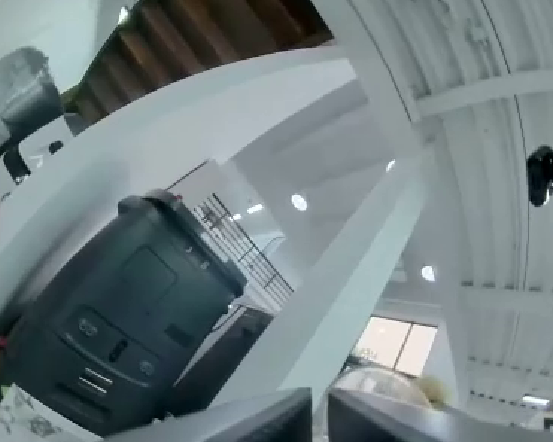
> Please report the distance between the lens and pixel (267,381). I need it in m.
0.55 metres.
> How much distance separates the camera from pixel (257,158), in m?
5.34 metres.
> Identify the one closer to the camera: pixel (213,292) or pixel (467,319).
Pixel (213,292).
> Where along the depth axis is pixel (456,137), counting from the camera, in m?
1.30 metres.
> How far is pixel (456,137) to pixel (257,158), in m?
4.44 metres.
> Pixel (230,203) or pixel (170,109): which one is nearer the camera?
Pixel (170,109).
